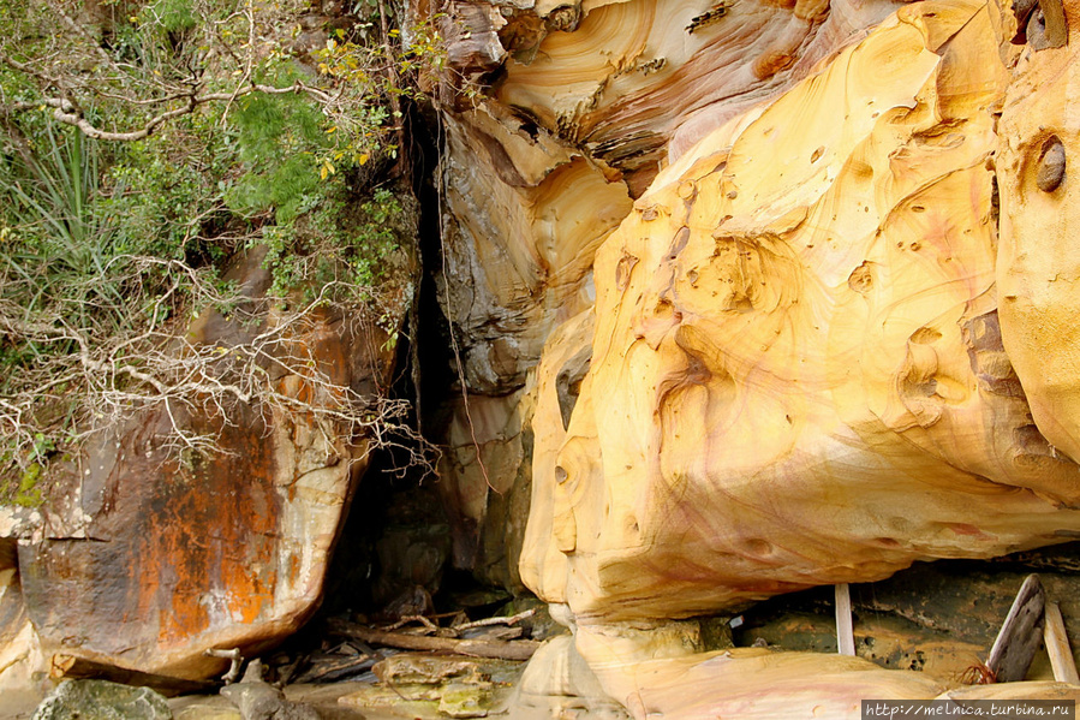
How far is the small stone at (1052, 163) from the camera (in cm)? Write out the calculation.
Edges: (1056, 140), (1046, 192)
True size ≈ 12.9 cm
Apparent size = sqrt((1056 - 1046)^2 + (192 - 140)^2) = 53 px
Focal length ≈ 840 px
Depth = focal length * true size / apparent size = 840 * 12.9 / 53 = 204.5 cm
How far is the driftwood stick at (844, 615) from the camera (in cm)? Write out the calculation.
Edges: (840, 583), (847, 655)
True size ≈ 37.8 cm
Apparent size = sqrt((847 - 840)^2 + (655 - 583)^2) = 72 px
Depth = focal length * true size / apparent size = 840 * 37.8 / 72 = 441.0 cm
